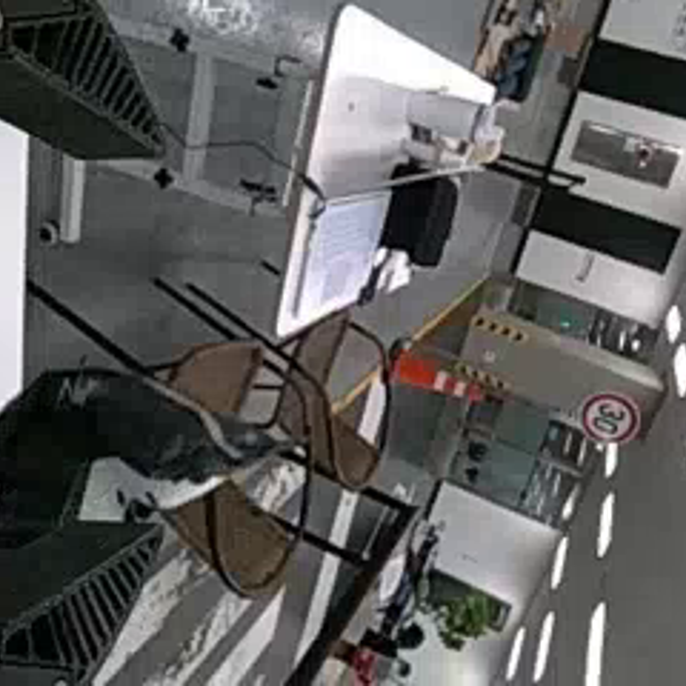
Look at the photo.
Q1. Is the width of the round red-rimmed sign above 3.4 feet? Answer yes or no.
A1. No

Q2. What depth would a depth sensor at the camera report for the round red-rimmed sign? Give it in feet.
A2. 15.8

